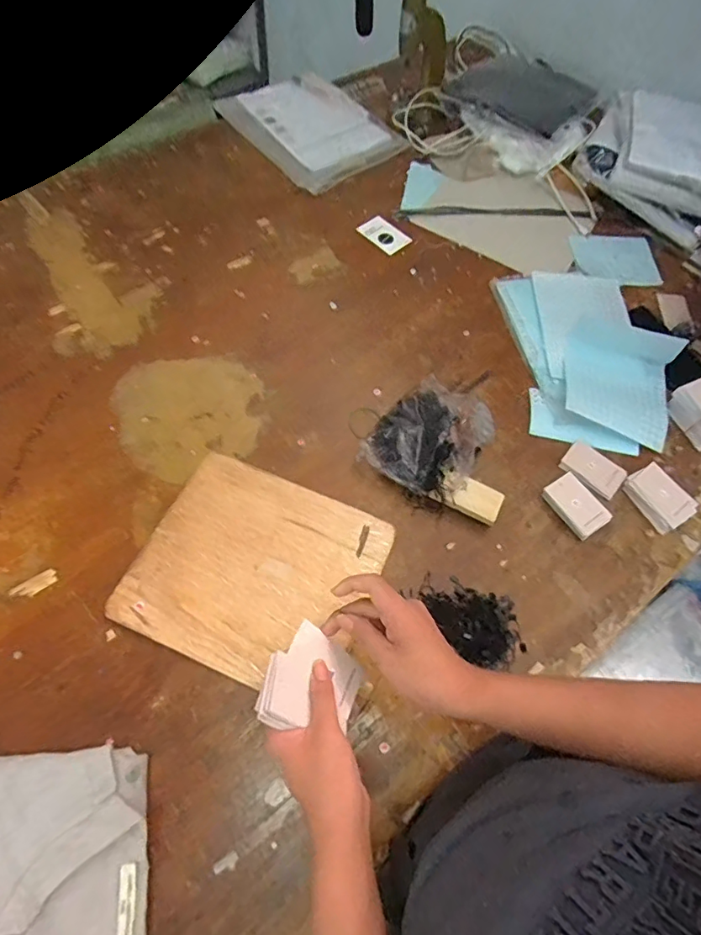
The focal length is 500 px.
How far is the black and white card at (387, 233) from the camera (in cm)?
93.9
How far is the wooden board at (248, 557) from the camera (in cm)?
63.1
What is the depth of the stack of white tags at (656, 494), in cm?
69.3
